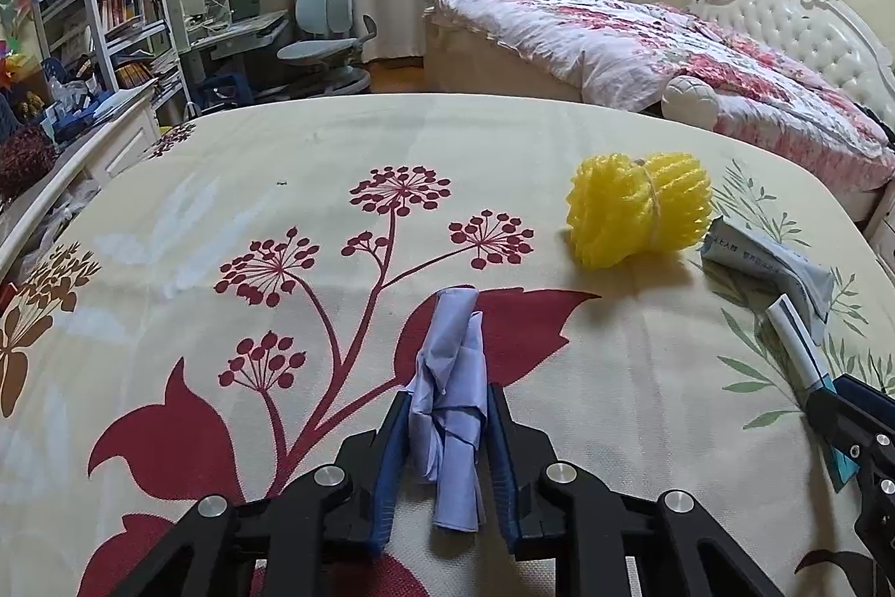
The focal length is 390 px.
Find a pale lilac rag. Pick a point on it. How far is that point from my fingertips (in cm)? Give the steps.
Where the fingertips would meet: at (443, 406), depth ~ 13.1 cm
Pale lilac rag: at (447, 389), depth ~ 10.7 cm
Forward = object depth - fingertip depth = 10.7 - 13.1 = -2.4 cm
Right of the fingertips ~ 0.1 cm
Down from the fingertips ~ -1.1 cm
Distance = sqrt(forward**2 + right**2 + down**2) = sqrt((-2.4)**2 + 0.1**2 + (-1.1)**2) = 2.6 cm
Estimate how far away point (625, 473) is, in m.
0.11
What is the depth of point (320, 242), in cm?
18.4
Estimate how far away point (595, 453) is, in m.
0.11
